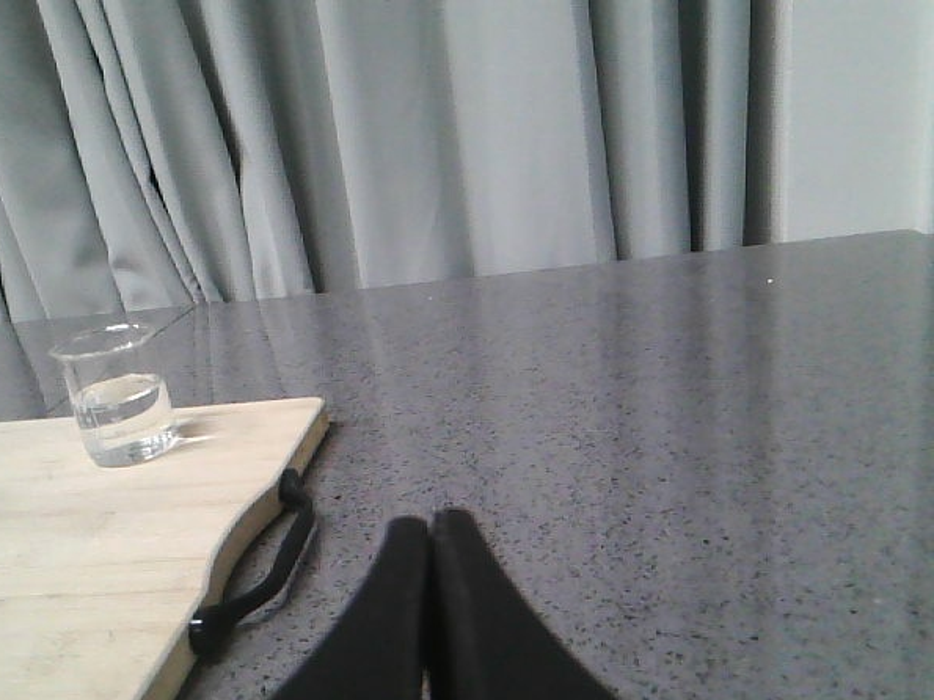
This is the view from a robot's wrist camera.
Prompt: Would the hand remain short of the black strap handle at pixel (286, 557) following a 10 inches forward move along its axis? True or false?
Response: False

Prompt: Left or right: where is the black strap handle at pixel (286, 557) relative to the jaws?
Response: Left

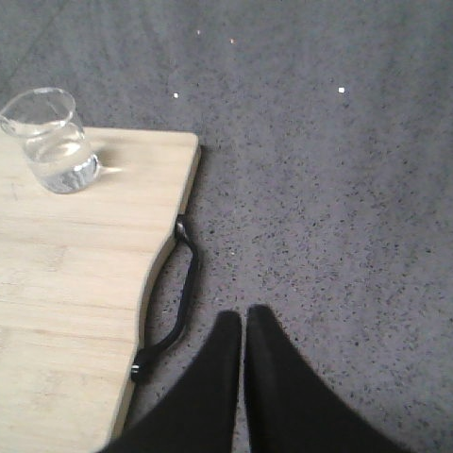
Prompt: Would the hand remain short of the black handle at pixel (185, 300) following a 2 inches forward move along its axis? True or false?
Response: True

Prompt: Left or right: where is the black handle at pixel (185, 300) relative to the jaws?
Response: Left

